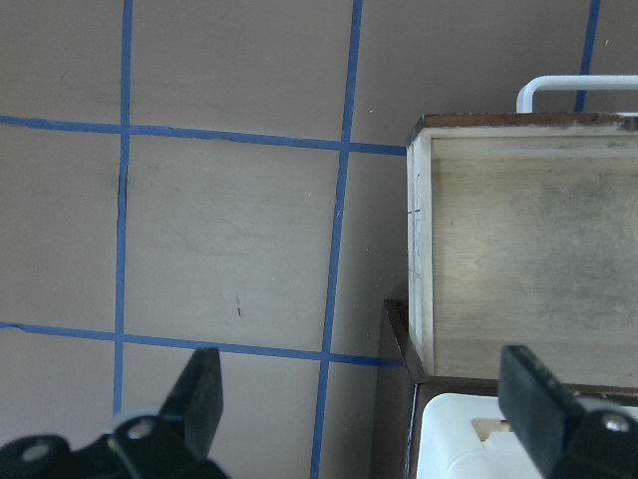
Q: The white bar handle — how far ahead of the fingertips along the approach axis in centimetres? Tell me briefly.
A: 22.3cm along the approach axis.
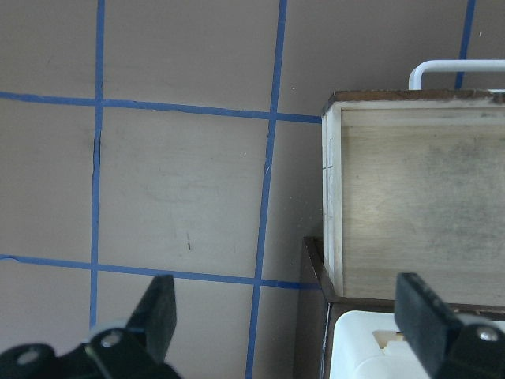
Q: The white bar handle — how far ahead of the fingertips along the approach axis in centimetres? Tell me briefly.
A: 22.4cm along the approach axis.
